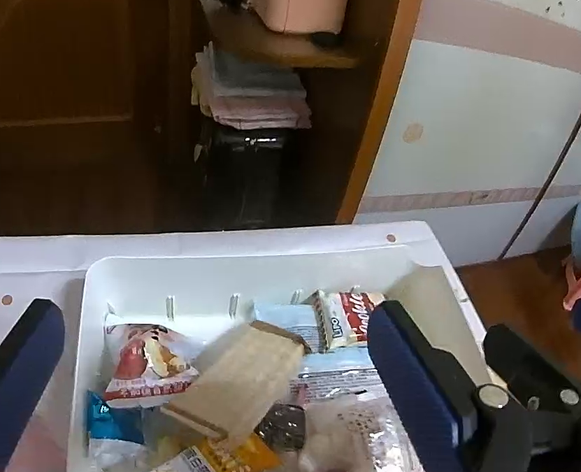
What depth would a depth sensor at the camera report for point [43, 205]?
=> 1279 mm
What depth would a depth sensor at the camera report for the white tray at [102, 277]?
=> 325 mm
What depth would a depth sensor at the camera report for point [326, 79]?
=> 992 mm
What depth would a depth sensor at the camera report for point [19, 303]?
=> 366 mm
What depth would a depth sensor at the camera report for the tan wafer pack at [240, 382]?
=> 313 mm
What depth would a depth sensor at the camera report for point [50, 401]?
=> 310 mm
